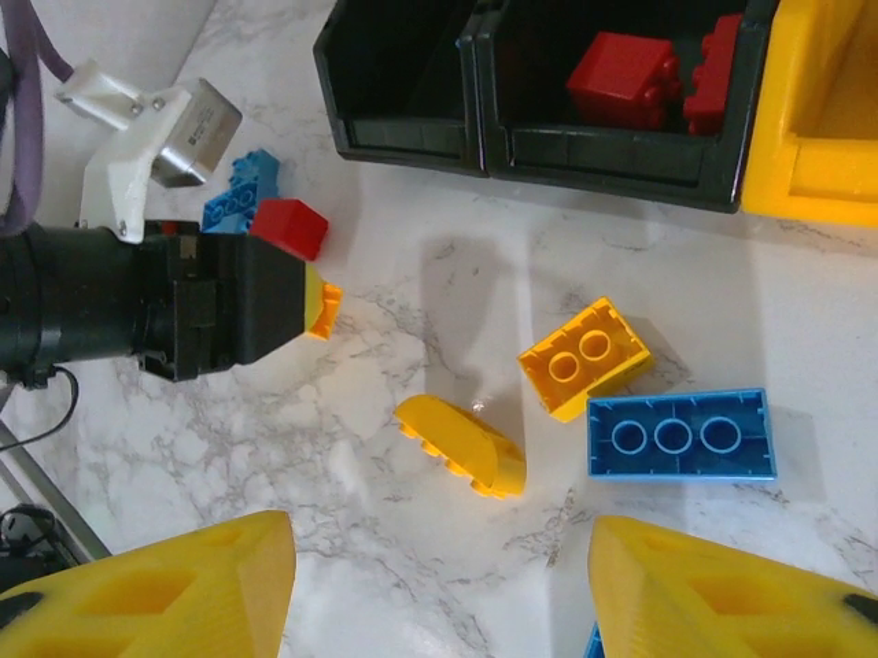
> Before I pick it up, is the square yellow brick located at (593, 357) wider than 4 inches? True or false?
false
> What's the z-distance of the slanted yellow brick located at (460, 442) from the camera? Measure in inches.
approximately 9.2 inches
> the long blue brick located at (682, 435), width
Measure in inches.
approximately 1.2 inches
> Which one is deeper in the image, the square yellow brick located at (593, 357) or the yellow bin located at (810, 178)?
the square yellow brick
